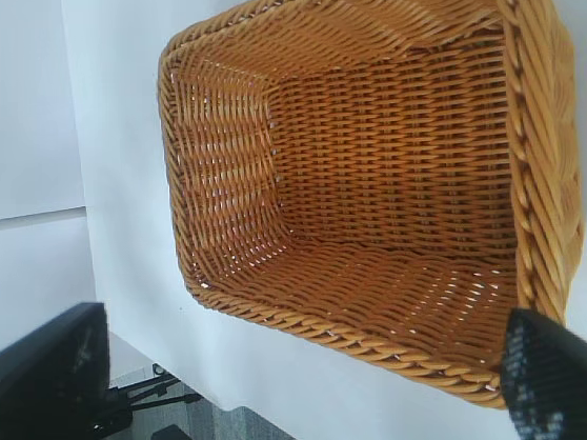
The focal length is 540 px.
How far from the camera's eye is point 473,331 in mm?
247

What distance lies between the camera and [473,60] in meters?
0.28

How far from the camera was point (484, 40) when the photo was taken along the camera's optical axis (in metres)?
0.28

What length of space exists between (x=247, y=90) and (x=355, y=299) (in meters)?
0.19

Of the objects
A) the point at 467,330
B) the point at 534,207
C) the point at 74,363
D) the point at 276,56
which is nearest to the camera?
the point at 74,363

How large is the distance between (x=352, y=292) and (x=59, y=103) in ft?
2.21

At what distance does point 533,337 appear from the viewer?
4.21 inches

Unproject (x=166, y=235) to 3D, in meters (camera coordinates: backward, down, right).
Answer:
(-0.631, 0.018, -0.147)

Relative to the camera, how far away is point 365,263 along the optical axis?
346mm

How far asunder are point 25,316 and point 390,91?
80.1cm

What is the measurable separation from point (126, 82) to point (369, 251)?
42.2 centimetres

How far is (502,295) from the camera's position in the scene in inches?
10.73

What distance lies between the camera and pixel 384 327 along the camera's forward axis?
275mm

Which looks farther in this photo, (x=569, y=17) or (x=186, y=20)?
(x=186, y=20)

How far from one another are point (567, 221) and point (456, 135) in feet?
0.37

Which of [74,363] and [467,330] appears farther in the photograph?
[467,330]

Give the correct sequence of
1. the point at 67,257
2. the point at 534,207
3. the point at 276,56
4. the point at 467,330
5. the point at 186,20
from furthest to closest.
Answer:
the point at 67,257 > the point at 186,20 > the point at 276,56 > the point at 467,330 > the point at 534,207

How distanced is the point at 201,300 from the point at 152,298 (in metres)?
0.33

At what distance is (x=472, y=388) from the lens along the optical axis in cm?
21.4

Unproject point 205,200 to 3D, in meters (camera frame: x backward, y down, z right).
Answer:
(-0.405, -0.015, -0.066)

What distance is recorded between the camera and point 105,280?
32.01 inches

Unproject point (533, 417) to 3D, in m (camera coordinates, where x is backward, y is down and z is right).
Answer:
(-0.108, 0.039, 0.048)

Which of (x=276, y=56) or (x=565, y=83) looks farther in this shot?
(x=276, y=56)
